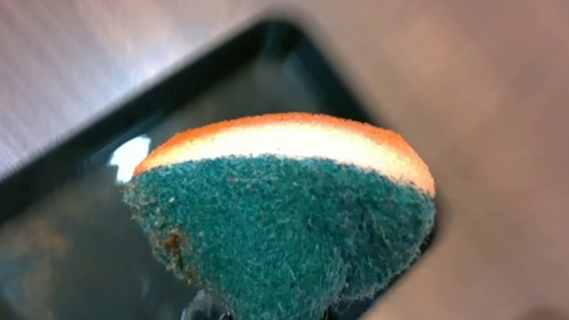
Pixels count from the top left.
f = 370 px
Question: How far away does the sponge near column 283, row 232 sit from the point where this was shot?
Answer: About 6.4 centimetres.

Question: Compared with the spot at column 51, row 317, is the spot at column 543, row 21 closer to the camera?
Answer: No.

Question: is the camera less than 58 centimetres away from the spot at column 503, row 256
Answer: Yes.

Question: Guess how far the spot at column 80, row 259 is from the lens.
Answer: About 22.7 centimetres.

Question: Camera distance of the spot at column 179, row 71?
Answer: About 25.5 centimetres.

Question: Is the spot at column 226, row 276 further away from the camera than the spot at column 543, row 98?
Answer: No.

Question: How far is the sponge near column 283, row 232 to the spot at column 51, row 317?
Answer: About 22.2 centimetres.

